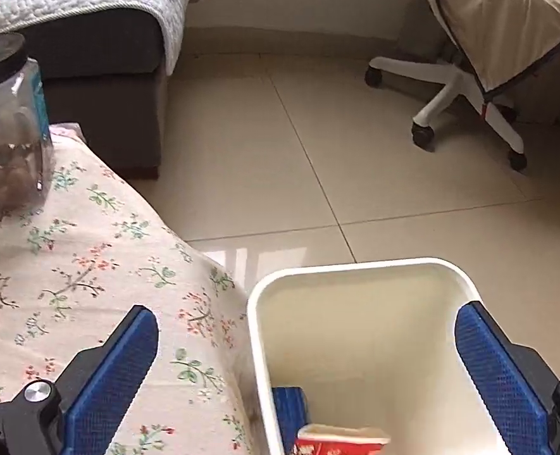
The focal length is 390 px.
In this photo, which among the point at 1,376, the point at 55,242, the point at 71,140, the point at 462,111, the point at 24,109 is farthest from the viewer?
the point at 462,111

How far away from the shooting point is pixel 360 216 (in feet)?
2.552

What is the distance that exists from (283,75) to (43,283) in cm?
99.9

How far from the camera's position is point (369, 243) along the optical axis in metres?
0.736

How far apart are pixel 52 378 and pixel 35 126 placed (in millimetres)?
228

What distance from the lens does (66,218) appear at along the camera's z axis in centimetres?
34.1

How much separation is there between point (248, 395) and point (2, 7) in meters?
0.636

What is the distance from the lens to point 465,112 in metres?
1.163

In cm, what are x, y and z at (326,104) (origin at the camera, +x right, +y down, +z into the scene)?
(12.5, -33.8, 103.7)

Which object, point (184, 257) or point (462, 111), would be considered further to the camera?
point (462, 111)

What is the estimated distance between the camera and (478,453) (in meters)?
0.303

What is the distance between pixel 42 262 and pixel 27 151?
0.339 ft

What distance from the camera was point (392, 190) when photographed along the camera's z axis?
84.6cm

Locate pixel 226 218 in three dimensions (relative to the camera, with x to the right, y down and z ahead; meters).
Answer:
(-0.100, -0.017, 0.725)

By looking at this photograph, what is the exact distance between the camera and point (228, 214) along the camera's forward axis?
0.731 metres

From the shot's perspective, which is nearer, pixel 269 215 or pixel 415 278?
pixel 415 278

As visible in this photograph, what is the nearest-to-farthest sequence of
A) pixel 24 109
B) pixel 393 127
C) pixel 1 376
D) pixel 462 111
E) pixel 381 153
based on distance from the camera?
pixel 1 376 < pixel 24 109 < pixel 381 153 < pixel 393 127 < pixel 462 111

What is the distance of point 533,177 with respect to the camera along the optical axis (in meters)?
0.990

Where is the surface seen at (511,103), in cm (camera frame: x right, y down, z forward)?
(83.1, -44.0, 117.8)

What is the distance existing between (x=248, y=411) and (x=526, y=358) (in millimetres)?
243

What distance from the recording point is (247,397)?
285 millimetres

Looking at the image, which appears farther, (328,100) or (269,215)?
(328,100)

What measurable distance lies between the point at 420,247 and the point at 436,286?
391 millimetres
